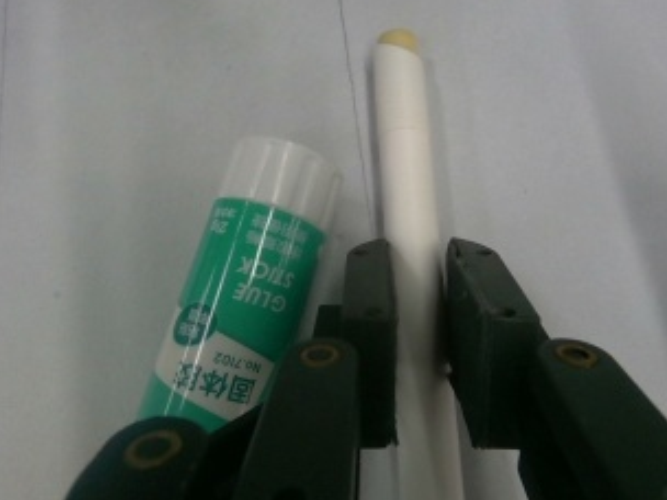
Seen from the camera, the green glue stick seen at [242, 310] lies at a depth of 3.5in.
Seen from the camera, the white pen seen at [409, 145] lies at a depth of 3.7in.
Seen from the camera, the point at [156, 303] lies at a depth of 4.5in.
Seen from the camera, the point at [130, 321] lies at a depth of 4.5in.
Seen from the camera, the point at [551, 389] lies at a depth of 2.4in.
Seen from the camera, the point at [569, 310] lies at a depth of 4.2in.
